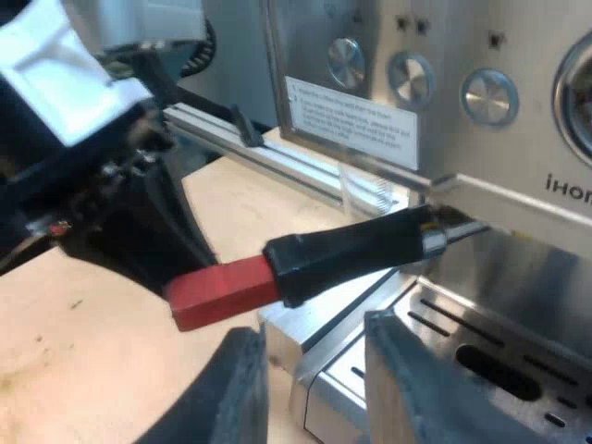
Along the viewing direction, how far away is the machine at (499,185) (cm)?
20.4 cm.
Along the viewing direction, how far away is the spot at (195,198) (cm)?
65.1 cm.
Along the viewing direction, how far away is the spot at (229,285) (cm)?
24.9 cm.
Along the viewing direction, how far away is the spot at (20,127) (cm)?
22.8 cm.
Along the viewing direction, how far away is the spot at (552,234) (cm)?
20.0 cm.
Along the viewing direction, how far away is the spot at (460,157) (cm)?
21.0 cm.
10 cm: is the spot at (541,211) farther than that from the camera?
Yep.
